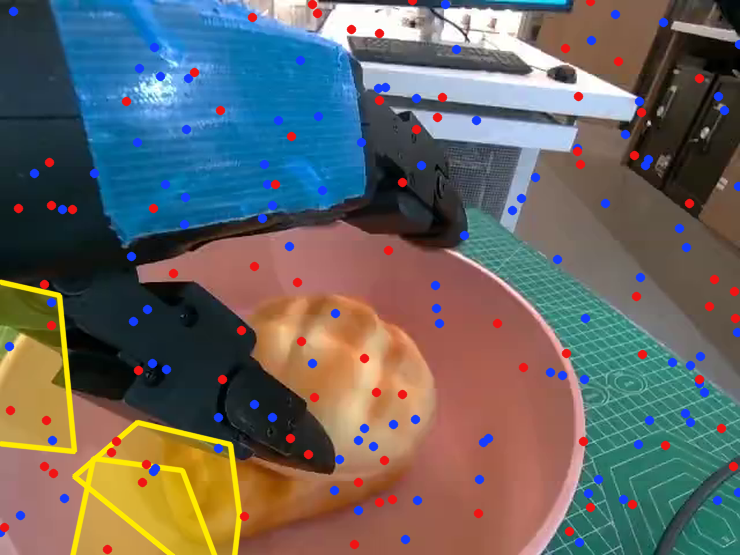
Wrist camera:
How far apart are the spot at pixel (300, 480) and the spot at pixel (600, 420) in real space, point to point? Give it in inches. roughly 7.7 in
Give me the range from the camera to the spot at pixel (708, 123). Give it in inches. Depth: 98.1 in.
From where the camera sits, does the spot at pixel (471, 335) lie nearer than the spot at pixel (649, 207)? yes
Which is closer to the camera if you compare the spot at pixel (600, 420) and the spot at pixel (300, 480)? The spot at pixel (300, 480) is closest.
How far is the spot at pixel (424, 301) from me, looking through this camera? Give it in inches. I'd estimate 9.7 in.
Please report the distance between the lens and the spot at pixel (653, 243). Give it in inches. Estimated at 90.8 in.
